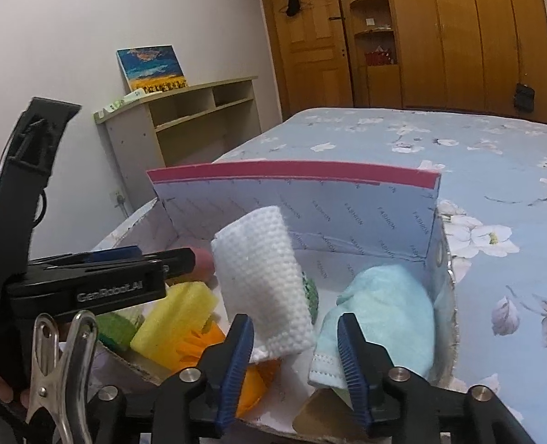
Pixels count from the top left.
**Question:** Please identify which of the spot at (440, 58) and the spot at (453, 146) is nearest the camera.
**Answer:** the spot at (453, 146)

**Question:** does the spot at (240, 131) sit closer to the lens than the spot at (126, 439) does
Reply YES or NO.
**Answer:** NO

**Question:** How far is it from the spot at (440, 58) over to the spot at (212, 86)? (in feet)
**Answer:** around 6.6 ft

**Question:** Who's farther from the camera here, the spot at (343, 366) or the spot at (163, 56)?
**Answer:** the spot at (163, 56)

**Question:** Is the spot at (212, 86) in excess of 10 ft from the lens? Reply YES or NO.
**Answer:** NO

